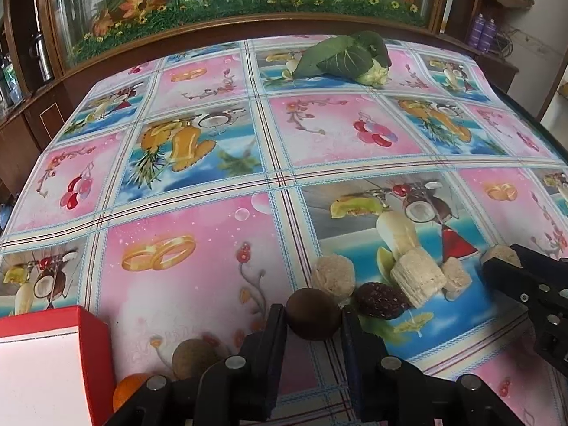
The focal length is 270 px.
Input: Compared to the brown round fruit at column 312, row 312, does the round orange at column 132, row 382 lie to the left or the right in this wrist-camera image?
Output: Left
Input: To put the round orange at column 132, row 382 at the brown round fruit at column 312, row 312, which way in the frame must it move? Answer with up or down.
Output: Up
